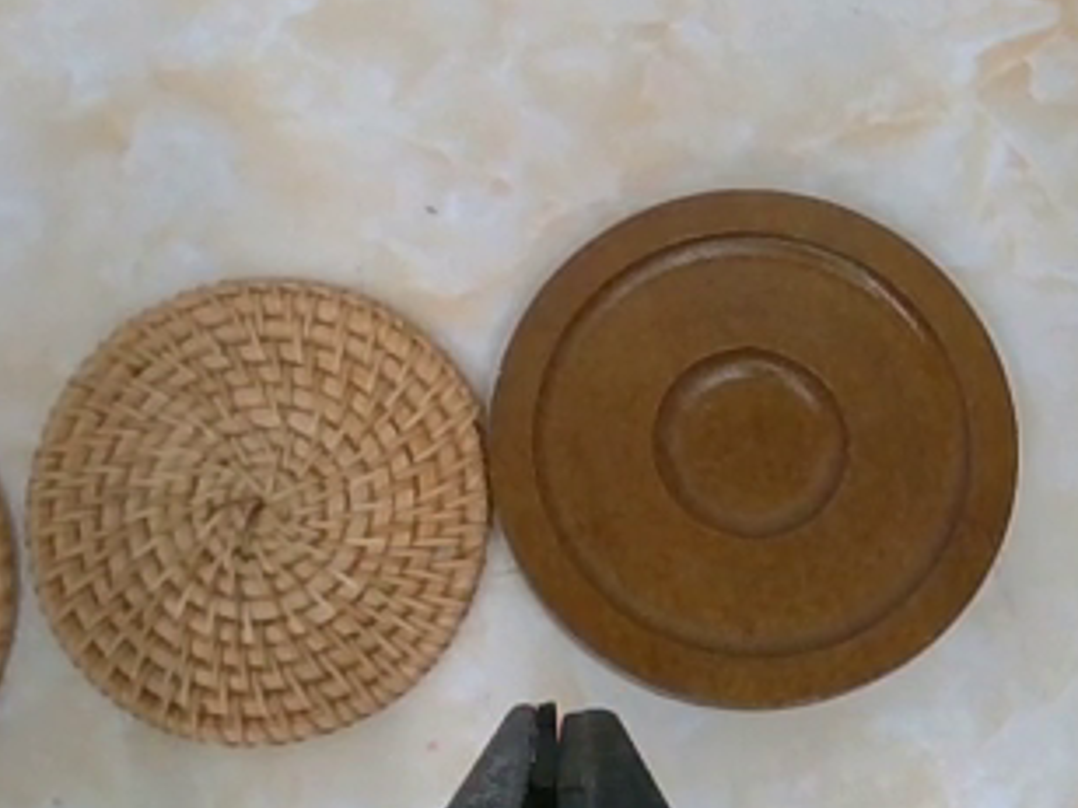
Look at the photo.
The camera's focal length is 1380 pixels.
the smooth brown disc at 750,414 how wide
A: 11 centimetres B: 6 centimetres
A
